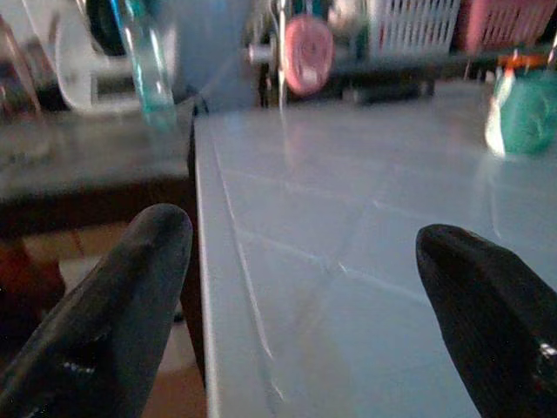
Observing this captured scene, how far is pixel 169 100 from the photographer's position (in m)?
0.70

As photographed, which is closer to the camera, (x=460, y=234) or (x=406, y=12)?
(x=460, y=234)

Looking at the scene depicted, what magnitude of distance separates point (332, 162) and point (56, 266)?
3.166 ft

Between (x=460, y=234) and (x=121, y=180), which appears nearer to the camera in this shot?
(x=460, y=234)

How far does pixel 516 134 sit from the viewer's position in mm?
420

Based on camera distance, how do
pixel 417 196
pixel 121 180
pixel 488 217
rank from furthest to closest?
1. pixel 121 180
2. pixel 417 196
3. pixel 488 217

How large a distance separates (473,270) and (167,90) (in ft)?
2.34

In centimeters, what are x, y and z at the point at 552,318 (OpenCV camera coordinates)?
(4.6, 1.9, 5.9)

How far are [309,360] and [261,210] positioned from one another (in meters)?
0.18

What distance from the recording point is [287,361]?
19.0 cm

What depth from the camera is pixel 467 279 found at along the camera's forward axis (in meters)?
0.07

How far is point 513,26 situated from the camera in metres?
0.86

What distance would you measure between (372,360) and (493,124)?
386 mm

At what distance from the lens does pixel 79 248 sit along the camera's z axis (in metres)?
1.02

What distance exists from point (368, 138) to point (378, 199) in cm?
21.5

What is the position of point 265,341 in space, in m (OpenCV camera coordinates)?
(-0.008, 0.079, 0.203)

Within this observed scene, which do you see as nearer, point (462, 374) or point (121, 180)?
point (462, 374)

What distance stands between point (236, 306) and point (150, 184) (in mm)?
326

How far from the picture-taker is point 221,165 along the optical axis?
0.48 metres

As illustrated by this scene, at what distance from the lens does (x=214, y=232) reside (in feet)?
1.05

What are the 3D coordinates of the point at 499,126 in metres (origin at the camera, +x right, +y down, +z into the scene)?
(0.275, -0.099, 0.435)

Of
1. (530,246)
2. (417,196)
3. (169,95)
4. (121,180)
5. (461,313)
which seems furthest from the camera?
(169,95)

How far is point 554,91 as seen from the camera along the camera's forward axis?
0.39 metres
